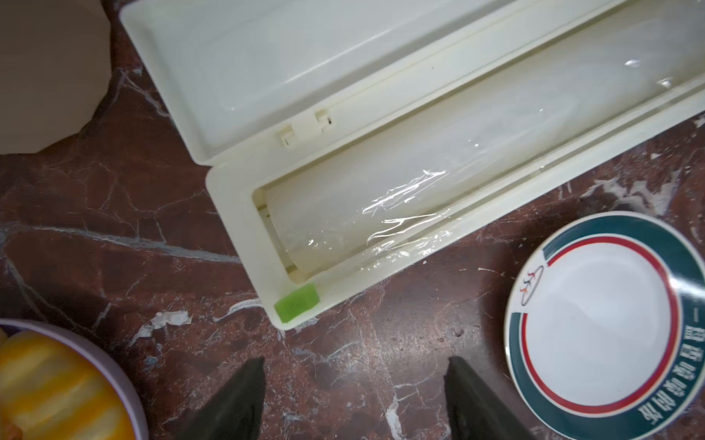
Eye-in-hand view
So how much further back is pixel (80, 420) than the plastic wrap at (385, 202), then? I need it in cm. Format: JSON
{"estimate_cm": 3.5}

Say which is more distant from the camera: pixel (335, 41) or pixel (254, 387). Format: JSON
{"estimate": "pixel (335, 41)"}

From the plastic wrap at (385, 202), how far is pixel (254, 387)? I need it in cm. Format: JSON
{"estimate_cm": 9.9}

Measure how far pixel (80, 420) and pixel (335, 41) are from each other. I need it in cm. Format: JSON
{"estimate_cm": 28.6}

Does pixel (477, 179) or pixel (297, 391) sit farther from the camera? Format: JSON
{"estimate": "pixel (297, 391)"}

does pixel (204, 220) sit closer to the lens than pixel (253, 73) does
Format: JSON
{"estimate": false}

